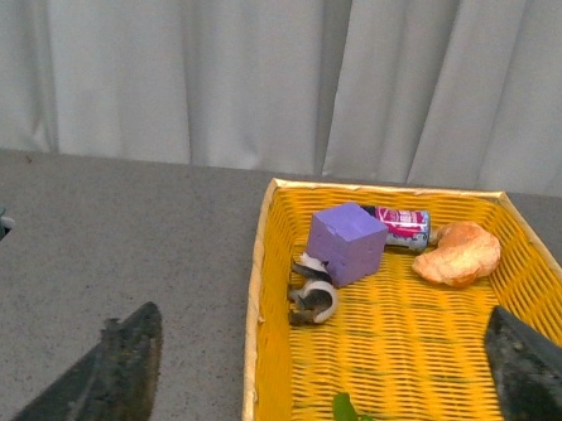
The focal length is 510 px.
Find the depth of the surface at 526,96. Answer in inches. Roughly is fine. approximately 27 inches
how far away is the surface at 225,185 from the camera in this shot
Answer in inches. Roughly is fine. approximately 28 inches
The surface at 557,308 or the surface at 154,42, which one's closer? the surface at 557,308
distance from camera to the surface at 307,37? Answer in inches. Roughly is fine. approximately 26 inches
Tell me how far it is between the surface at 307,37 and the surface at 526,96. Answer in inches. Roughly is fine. approximately 12 inches
